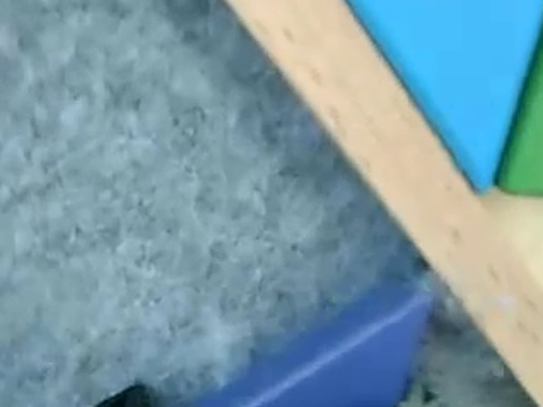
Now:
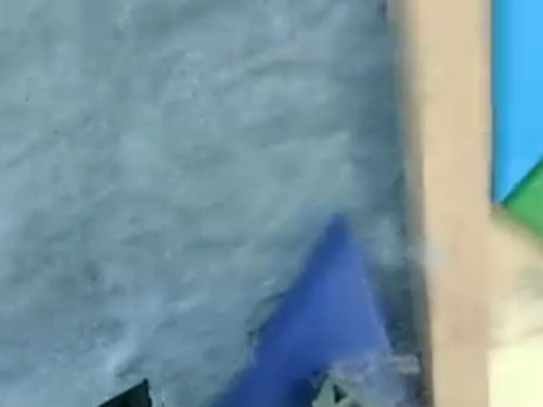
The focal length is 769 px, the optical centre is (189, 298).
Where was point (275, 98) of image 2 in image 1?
[37, 226]
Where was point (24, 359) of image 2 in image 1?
out of view
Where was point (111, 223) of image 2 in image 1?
out of view
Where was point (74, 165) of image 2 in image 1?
out of view
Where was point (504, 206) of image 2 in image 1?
moved
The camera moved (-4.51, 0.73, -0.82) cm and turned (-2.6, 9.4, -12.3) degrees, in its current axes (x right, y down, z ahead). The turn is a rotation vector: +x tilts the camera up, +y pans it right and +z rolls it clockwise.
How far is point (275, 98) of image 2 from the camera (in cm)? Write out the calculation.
Match in image 1: (37, 226)
Lens distortion: small
Without the rotation = (37, 226) rotated by (2.6, -9.4, 12.3) degrees = (-76, 140)
Shift in x = -76 - 275 = -351 px
Pixels from centre = -76 - 189 = -265 px
Depth = (focal length × move right - pixels from centre × move ahead) / shift = (769 × (-4.51) - (-265) × (-0.82)) / (-351) = (-3468.19 - 217.3) / (-351) = -3685.49 / (-351) = 10.5 cm
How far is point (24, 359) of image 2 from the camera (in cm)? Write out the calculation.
Match in image 1: out of view, so can't triangulate
Depth by eye ≈ 12.6 cm
